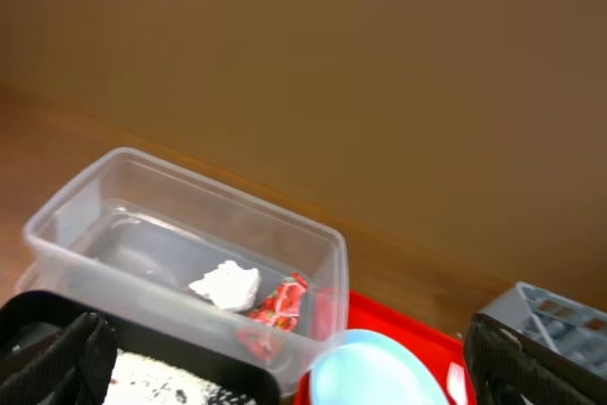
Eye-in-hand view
Prompt: Is the separation between the plate near 371,371 and the tool tip below 70 cm?
Response: yes

Prompt: Along the approach direction, how far is the black tray near 38,313 past the fingertips in cm? Just the number.
Response: 20.0

Prompt: What side-to-side motion aligns the claw with the black tray near 38,313 in cm?
Response: 24.8 to the left

